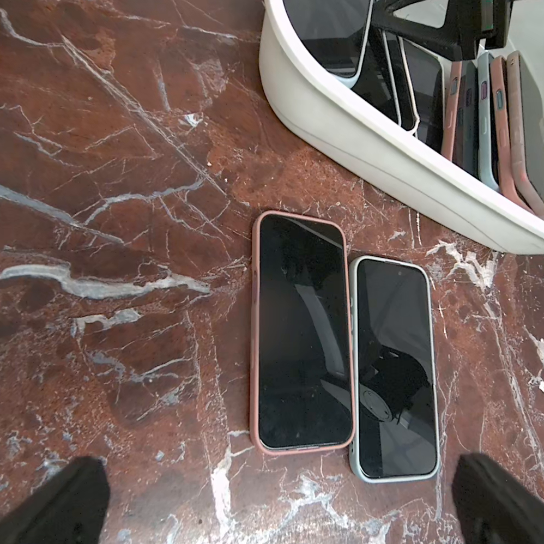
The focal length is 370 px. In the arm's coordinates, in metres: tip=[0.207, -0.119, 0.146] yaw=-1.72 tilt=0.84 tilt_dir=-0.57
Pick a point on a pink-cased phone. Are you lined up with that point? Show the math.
Pink-cased phone: at (254, 360)
Where the gripper would land if lowered vertically: (182, 421)
Gap right in the image ~ 0.040 m
Gap up in the image ~ 0.033 m
Image right, in the arm's axes = (cos(yaw), sin(yaw)) = (cos(-1.72), sin(-1.72)) = (-0.149, -0.989)
Image up, in the arm's axes = (-sin(yaw), cos(yaw)) = (0.989, -0.149)
Move = gap right * image right + gap up * image up = 0.040 * (-0.149, -0.989) + 0.033 * (0.989, -0.149) = (0.027, -0.044) m
Target = tip + move = (0.207, -0.119) + (0.027, -0.044) = (0.234, -0.163) m
Distance to move = sqrt(0.027**2 + (-0.044)**2) = 0.052 m
Lined up (within 0.02 m)? 0.052 >= 0.02, so no
